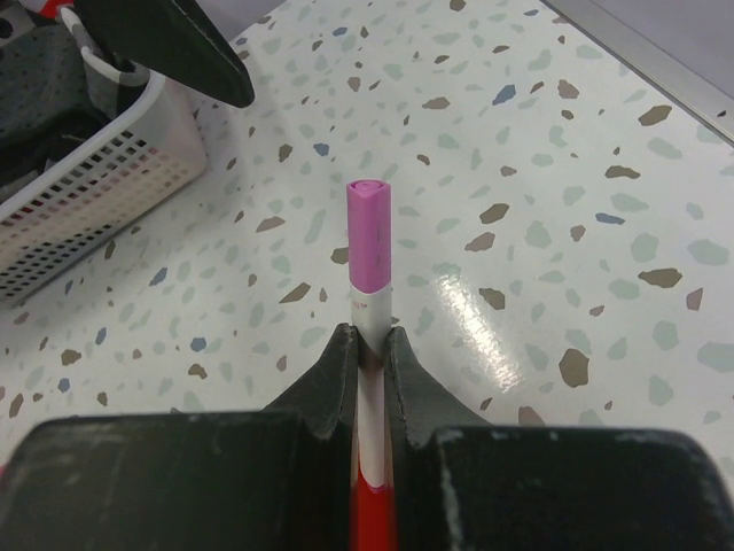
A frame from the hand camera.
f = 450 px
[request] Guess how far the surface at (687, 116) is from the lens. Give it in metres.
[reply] About 0.281 metres
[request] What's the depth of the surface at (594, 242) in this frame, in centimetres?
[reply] About 27.1 centimetres
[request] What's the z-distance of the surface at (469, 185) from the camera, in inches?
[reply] About 12.6 inches
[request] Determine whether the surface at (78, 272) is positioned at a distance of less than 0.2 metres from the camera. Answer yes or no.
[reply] No
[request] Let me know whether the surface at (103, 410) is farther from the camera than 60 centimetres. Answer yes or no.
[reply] No
